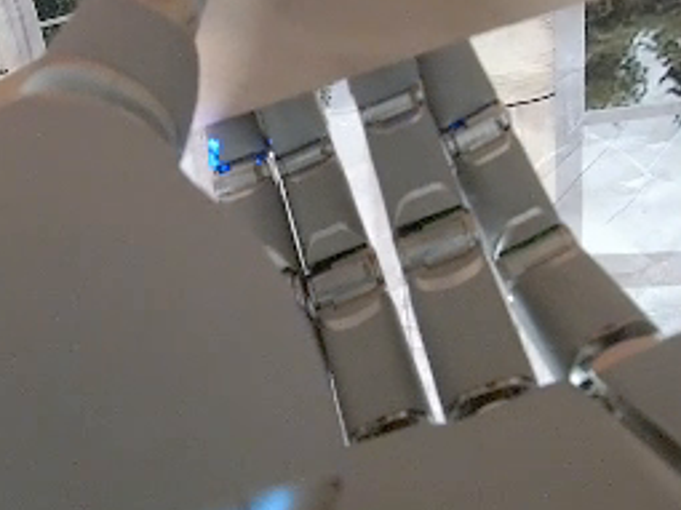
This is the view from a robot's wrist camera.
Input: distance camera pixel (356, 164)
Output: In camera coordinates, pixel (356, 164) has a depth of 59.3 centimeters.
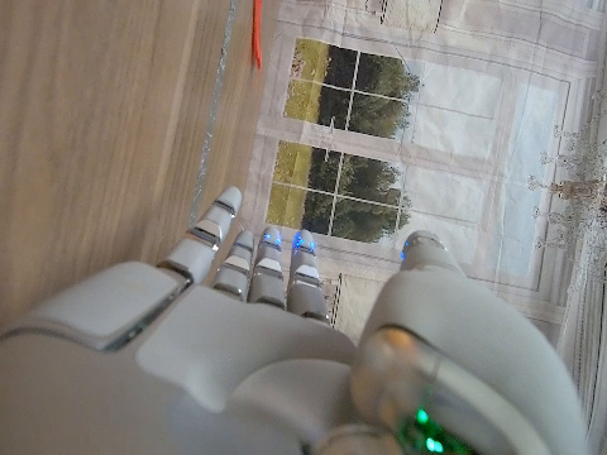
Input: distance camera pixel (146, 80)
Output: In camera coordinates, pixel (146, 80) has a depth of 15.9 centimeters.
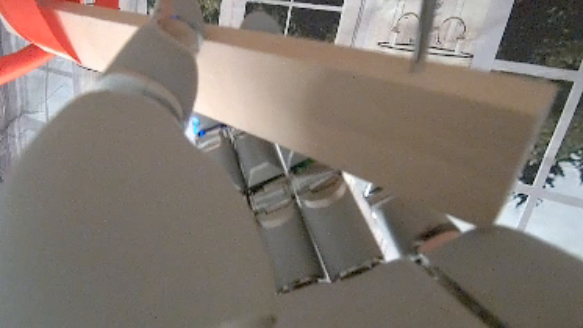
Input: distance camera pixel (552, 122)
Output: In camera coordinates, pixel (552, 122) has a depth of 46.1 centimeters.
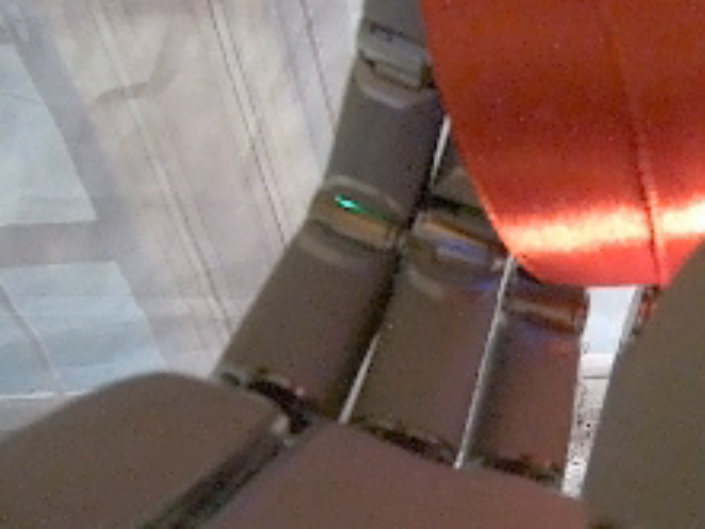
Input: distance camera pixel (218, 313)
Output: In camera coordinates, pixel (218, 313) has a depth of 56.7 centimeters.
